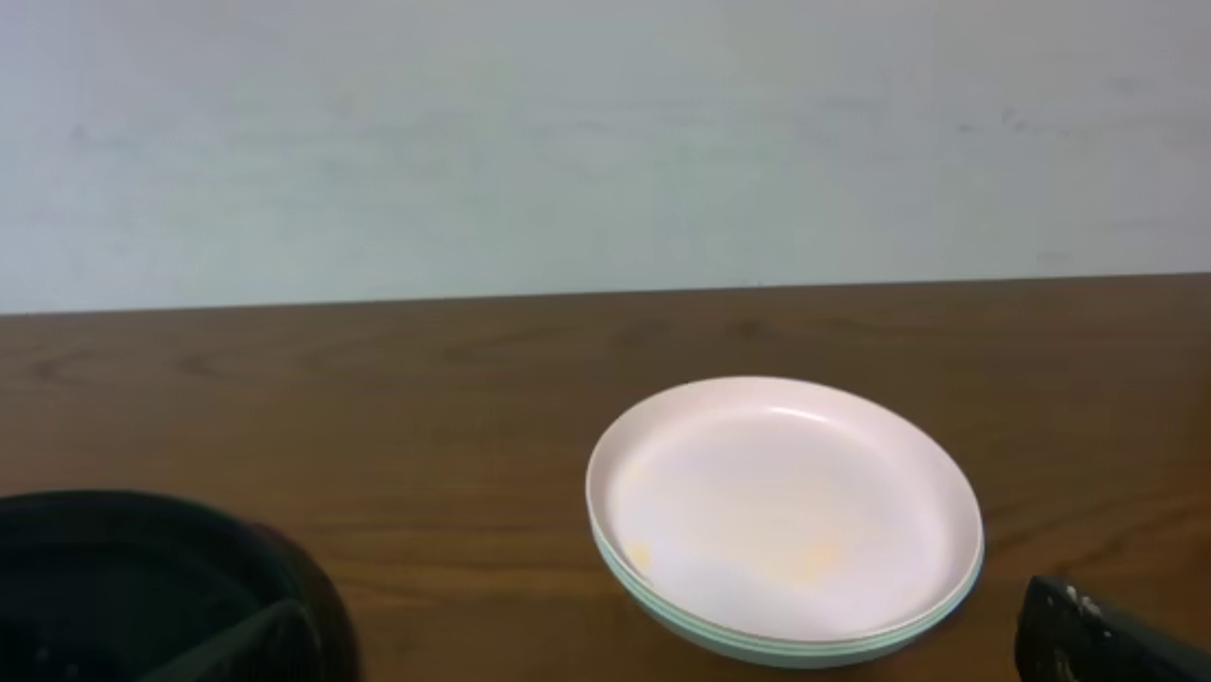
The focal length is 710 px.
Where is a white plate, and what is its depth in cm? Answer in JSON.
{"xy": [787, 515], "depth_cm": 35.4}
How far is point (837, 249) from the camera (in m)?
0.60
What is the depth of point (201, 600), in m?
0.31
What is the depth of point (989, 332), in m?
0.53
